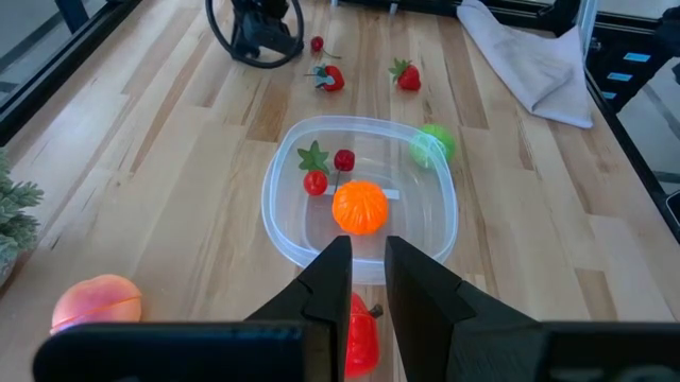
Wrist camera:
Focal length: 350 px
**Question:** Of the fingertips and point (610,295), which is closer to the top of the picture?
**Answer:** the fingertips

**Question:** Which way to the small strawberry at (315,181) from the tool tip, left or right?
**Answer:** left

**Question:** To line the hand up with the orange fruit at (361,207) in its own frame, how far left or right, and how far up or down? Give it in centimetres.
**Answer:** right by 0.6 cm; down by 6.2 cm

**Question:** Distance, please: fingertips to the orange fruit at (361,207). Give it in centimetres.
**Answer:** 20.3 cm

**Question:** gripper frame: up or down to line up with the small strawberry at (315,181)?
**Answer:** down

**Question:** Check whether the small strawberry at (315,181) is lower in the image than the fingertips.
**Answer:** no

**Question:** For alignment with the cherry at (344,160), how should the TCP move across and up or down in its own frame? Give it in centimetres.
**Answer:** left by 0.9 cm; down by 3.5 cm

